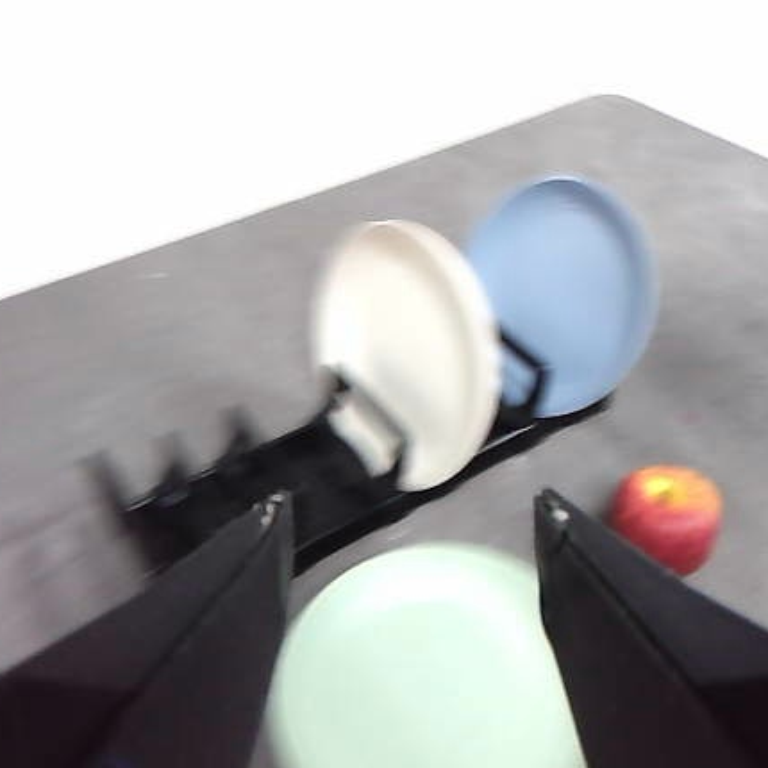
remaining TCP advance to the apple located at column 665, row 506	35.8 cm
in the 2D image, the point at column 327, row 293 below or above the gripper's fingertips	Above
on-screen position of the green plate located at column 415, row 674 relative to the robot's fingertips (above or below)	Below
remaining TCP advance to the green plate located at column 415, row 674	29.7 cm
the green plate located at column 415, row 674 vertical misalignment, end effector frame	Down by 29.8 cm
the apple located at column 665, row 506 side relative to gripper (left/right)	Right
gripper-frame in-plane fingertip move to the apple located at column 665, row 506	Right by 16.7 cm, down by 21.3 cm
